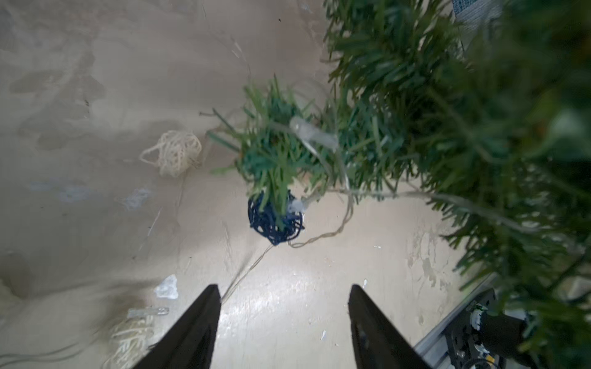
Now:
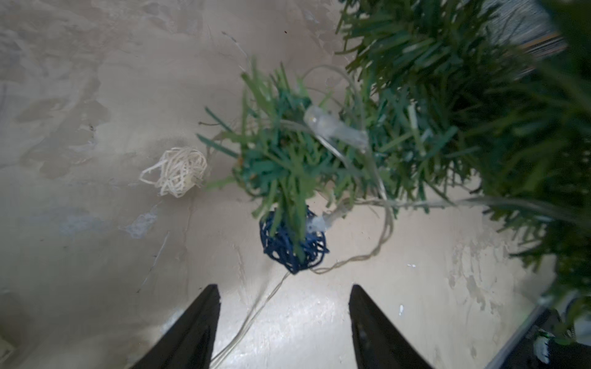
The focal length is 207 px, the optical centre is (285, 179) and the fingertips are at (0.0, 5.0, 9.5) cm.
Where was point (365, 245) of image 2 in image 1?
[332, 224]
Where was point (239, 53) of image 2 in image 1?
[233, 38]
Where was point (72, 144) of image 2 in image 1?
[68, 118]
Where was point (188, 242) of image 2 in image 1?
[180, 216]
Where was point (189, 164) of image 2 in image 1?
[185, 147]
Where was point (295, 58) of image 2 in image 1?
[286, 49]
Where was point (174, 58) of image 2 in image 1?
[169, 38]
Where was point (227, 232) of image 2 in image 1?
[216, 209]
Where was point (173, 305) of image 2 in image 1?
[165, 270]
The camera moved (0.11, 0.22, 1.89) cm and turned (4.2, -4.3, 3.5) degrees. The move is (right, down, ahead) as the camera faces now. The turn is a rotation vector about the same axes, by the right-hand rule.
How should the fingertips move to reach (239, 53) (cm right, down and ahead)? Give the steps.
Same point in image 1: (233, 38)
Lens distortion: small, but non-square pixels can throw off triangulation
Estimated depth ≈ 21.7 cm
Right of the camera ≈ -4.9 cm
Down from the camera ≈ -12.4 cm
From the fingertips = (right, down, depth) - fingertips = (-4.9, -12.4, 21.7) - (0.0, 5.0, 9.5) = (-4.9, -17.4, 12.2) cm
Between the fingers? no
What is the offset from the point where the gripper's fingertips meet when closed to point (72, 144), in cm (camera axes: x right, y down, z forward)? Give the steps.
Same point in image 1: (68, 118)
Lens distortion: small
Corrected for the turn = (68, 118) rotated by (-4.2, 4.3, -3.5) degrees = (99, 149)
Shift in x = 99 - 72 = 27 px
Pixels from centre = 99 - 285 = -186 px
Depth = (focal length × move right - pixels from centre × move ahead) / shift = (207 × 0.11 - (-186) × 1.89) / 27 = (22.77 - (-351.54)) / 27 = 374.31 / 27 = 13.9 cm
Right of the camera ≈ -14.4 cm
Down from the camera ≈ -2.2 cm
From the fingertips = (right, down, depth) - fingertips = (-14.4, -2.2, 13.9) - (0.0, 5.0, 9.5) = (-14.4, -7.2, 4.4) cm
Between the fingers? no
